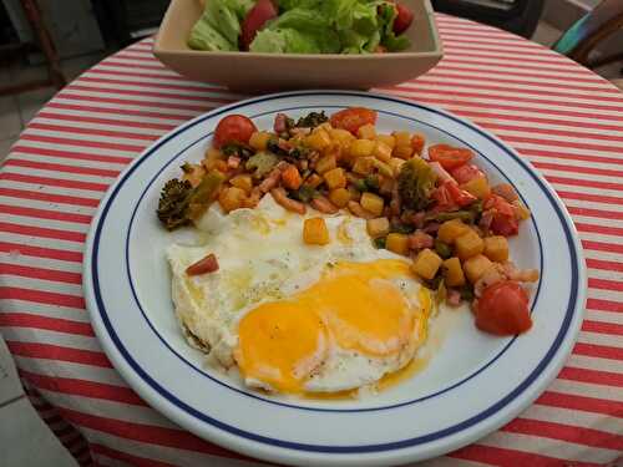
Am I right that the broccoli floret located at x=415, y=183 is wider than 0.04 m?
No

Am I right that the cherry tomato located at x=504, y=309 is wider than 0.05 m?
No

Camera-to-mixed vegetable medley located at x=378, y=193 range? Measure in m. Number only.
0.452

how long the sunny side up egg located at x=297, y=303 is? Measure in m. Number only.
0.138

